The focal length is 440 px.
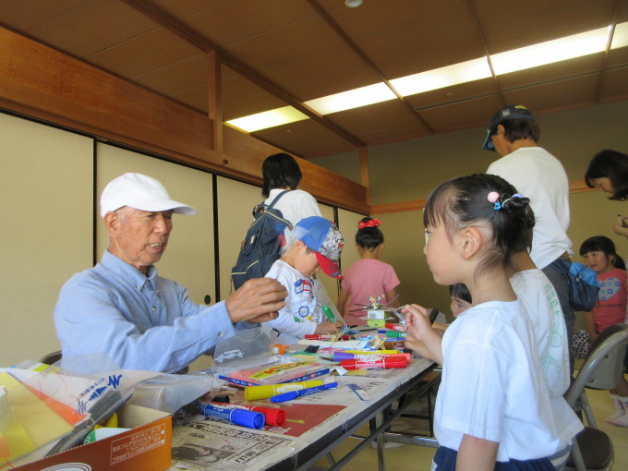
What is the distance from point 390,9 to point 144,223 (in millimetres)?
2622

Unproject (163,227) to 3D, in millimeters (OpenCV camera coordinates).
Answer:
(-467, -24, 1359)

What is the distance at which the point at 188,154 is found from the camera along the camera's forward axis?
9.86 feet

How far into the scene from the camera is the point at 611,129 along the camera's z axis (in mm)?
4926

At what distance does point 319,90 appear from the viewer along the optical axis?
4.35m

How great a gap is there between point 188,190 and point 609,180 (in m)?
2.51

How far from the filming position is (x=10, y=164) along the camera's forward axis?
6.79ft

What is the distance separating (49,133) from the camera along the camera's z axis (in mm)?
2250

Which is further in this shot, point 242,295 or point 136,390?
point 242,295

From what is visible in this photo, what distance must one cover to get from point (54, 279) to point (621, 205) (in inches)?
213

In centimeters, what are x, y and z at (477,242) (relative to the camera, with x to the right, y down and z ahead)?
(37, 2, 98)

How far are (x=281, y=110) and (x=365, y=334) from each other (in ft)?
11.4

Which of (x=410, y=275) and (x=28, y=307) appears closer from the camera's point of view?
(x=28, y=307)

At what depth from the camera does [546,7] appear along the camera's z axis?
3184 millimetres

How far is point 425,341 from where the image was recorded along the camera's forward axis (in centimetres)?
133

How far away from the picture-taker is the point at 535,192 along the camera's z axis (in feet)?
5.76

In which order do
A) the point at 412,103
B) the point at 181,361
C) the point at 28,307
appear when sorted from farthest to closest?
the point at 412,103
the point at 28,307
the point at 181,361

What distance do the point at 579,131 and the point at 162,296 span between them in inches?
208

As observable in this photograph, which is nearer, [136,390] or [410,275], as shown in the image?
[136,390]

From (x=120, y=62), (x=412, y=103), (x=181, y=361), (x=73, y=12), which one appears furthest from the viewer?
(x=412, y=103)

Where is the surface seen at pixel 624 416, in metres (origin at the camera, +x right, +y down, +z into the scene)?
(1.94, 1.13, 2.73)

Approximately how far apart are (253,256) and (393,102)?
3.15 m

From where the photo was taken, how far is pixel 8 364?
2.01 metres
